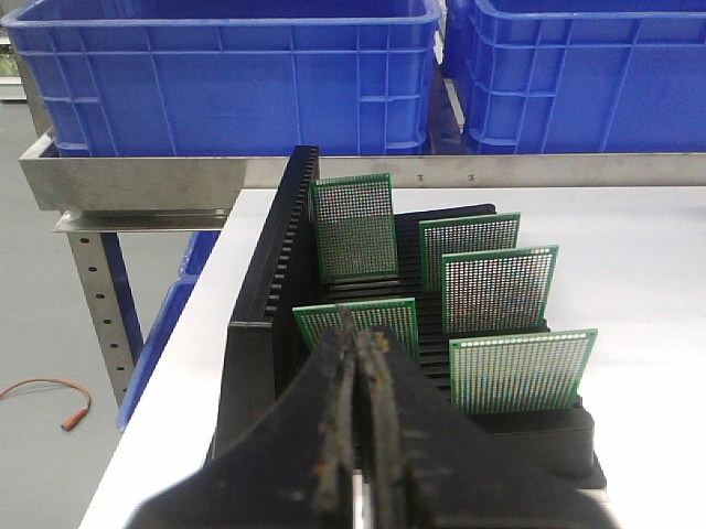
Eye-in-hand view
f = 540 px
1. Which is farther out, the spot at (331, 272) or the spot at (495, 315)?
The spot at (331, 272) is the more distant one.
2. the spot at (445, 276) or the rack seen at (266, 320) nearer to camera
The rack seen at (266, 320) is nearer the lens.
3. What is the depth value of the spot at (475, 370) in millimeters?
Close to 250mm.
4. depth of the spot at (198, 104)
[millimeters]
Approximately 568mm.
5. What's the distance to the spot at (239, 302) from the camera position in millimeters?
Roughly 266mm.
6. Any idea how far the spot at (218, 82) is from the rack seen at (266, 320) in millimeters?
Straight line: 372mm.
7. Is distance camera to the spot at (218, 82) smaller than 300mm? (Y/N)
N
